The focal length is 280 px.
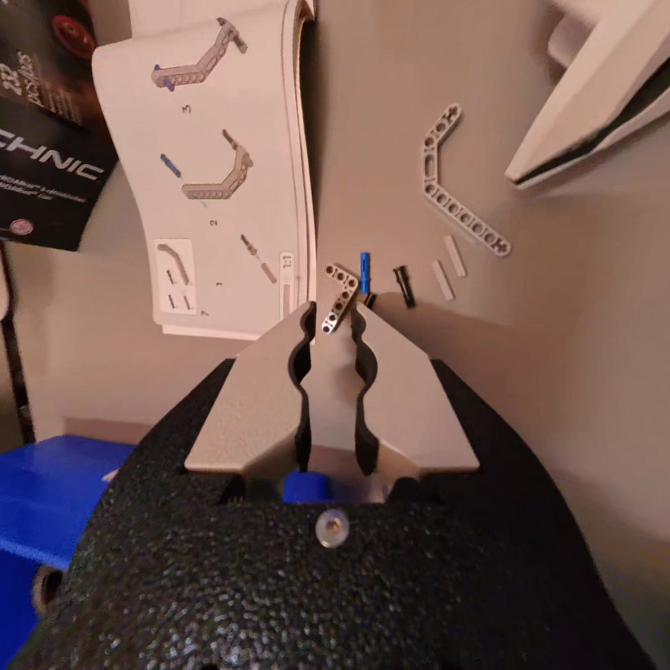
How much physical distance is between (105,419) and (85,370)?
0.154ft

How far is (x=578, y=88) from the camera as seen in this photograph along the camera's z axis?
83 millimetres

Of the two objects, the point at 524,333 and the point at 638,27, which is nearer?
the point at 638,27

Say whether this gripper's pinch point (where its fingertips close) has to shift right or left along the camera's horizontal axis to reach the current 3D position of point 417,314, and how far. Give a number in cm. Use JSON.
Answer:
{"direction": "right", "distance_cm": 4.9}

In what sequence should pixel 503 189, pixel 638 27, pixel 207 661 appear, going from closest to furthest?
pixel 207 661 < pixel 638 27 < pixel 503 189

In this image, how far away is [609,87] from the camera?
0.266 feet

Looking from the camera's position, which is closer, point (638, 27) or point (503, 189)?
point (638, 27)

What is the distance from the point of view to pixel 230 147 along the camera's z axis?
16.1 cm

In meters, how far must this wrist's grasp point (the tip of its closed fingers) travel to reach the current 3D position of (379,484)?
0.122

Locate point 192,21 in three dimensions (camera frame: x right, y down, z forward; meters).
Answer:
(-0.089, -0.195, 0.175)

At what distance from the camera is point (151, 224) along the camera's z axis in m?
0.200

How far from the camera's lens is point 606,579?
0.157 m

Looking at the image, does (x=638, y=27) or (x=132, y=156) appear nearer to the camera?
(x=638, y=27)

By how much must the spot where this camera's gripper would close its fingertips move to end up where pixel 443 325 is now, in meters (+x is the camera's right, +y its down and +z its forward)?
(0.063, 0.009, 0.010)

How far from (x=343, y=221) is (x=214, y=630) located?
17.2cm

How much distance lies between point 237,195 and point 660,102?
18.4 cm

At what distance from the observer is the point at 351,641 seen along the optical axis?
0.038 meters

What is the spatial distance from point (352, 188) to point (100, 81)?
160mm

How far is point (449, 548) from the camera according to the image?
1.87 inches

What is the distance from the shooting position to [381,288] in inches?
6.65

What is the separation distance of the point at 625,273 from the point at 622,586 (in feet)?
0.560

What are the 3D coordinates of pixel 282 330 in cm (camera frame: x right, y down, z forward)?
(-2.1, -0.2, 11.1)

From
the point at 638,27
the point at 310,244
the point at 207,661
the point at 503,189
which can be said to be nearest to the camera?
the point at 207,661

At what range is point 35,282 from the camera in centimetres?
24.9

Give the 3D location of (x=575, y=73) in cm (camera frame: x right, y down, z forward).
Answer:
(7.1, -7.8, 8.3)

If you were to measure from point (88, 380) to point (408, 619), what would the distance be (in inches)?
12.14

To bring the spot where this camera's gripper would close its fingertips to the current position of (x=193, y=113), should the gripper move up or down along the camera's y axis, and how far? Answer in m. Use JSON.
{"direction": "up", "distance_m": 0.110}
